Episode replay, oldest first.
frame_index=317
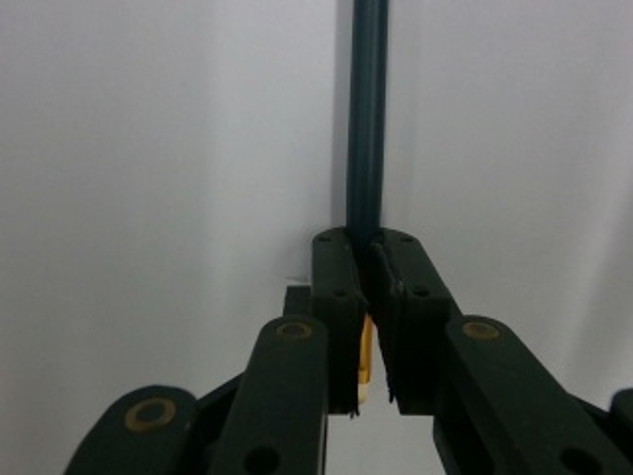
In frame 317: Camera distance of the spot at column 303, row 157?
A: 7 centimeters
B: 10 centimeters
B: 10 centimeters

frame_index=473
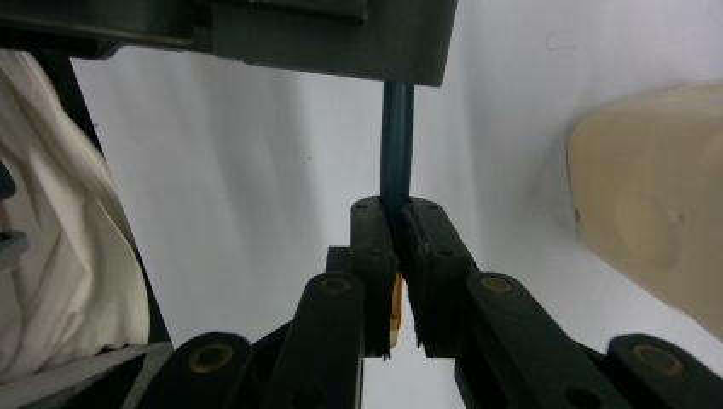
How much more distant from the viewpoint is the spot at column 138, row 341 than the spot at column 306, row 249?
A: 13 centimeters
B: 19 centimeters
A: 13 centimeters

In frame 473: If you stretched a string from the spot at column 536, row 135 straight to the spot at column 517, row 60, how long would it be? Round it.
4 centimeters

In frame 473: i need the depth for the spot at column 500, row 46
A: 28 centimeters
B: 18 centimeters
B: 18 centimeters

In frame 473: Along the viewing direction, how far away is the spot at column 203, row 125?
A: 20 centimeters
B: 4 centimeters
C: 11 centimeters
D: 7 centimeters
A: 20 centimeters

